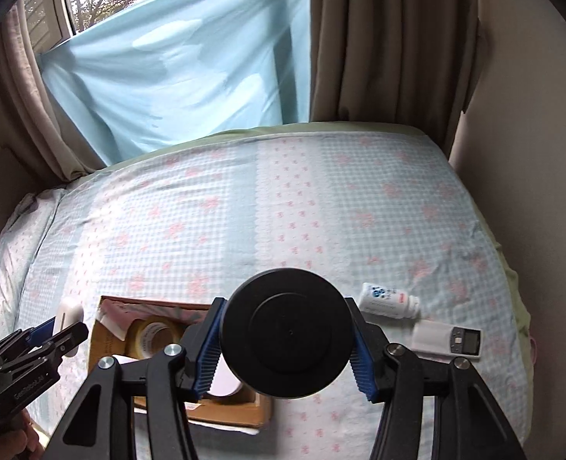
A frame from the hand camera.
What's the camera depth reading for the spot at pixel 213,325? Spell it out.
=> four inches
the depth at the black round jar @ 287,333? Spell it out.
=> three inches
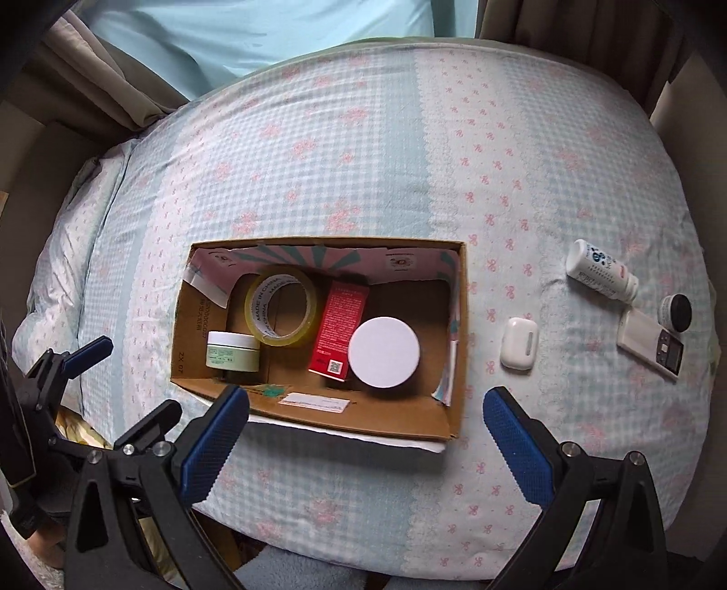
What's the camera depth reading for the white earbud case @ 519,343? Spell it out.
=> eleven inches
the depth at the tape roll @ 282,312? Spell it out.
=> twelve inches
